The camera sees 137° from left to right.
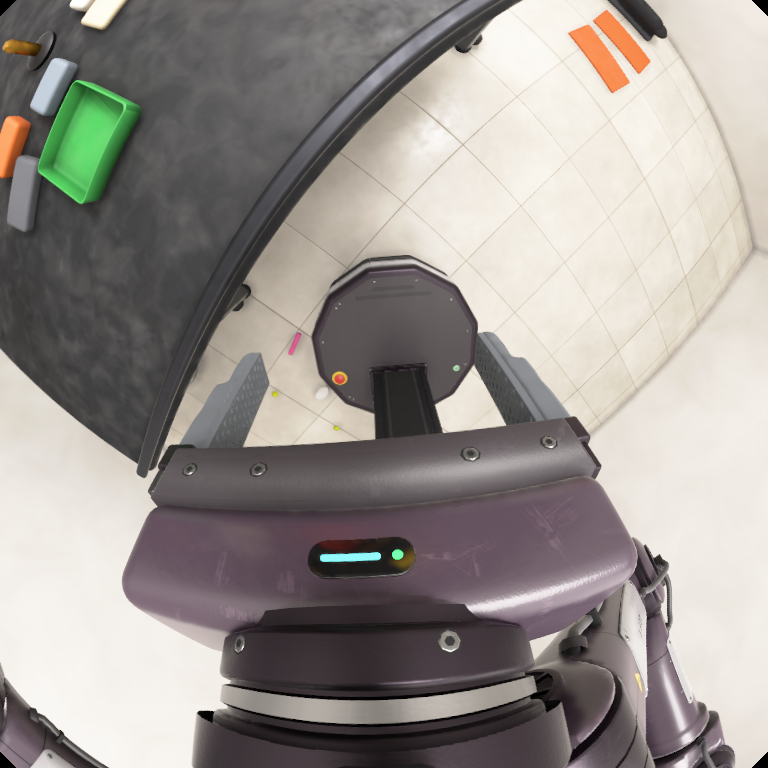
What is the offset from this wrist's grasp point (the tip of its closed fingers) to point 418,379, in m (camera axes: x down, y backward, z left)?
(0.000, -0.771, -0.109)

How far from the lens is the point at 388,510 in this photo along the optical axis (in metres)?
0.06

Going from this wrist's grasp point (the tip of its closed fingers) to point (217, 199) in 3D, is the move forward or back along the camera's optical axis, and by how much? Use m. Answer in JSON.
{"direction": "forward", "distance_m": 0.107}

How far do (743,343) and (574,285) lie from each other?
1158mm

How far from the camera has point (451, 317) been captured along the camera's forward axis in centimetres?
91.3

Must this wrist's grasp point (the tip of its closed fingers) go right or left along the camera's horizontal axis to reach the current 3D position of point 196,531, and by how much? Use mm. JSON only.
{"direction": "left", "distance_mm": 32}

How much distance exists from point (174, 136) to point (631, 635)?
0.54 metres

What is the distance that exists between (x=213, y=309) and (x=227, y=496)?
0.32 meters

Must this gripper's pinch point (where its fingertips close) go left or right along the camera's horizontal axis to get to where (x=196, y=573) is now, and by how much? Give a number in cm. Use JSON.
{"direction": "left", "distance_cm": 2.8}

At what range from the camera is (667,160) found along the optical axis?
76.6cm

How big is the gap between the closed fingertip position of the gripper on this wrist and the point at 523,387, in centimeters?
8.0

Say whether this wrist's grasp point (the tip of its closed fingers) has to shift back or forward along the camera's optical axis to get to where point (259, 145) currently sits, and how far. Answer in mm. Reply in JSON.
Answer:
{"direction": "forward", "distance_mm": 81}

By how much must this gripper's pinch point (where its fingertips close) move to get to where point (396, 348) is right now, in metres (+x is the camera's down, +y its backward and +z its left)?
(-0.094, -0.798, -0.045)

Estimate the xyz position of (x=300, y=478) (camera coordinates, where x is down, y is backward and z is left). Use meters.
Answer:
(0.021, -0.069, 0.019)

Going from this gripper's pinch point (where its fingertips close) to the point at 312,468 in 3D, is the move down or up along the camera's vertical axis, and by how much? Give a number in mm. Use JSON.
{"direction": "down", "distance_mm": 33}

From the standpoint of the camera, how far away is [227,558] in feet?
0.16

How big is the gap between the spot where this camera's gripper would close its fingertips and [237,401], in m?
0.07

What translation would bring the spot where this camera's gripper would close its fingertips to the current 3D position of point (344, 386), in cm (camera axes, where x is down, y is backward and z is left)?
(2.1, -86.3, 11.9)

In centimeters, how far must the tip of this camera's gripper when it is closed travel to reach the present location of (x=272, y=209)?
21.6

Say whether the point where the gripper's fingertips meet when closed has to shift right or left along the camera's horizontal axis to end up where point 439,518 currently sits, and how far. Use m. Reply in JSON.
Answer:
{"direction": "right", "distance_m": 0.018}
